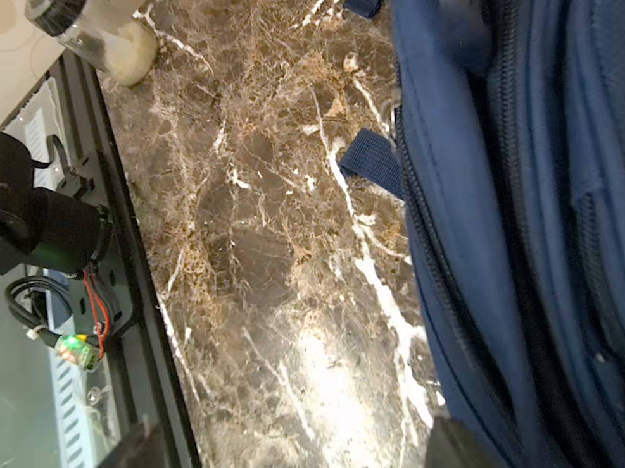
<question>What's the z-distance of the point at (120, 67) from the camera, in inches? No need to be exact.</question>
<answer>17 inches</answer>
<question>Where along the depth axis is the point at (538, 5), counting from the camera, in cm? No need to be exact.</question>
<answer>12 centimeters</answer>
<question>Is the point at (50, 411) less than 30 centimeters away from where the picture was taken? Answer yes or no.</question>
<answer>No</answer>
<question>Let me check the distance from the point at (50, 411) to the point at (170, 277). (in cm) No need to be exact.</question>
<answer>16 centimeters</answer>
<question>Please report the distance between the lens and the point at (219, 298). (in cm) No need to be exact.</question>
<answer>32 centimeters</answer>
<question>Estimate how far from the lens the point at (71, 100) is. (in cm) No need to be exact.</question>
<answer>51 centimeters</answer>
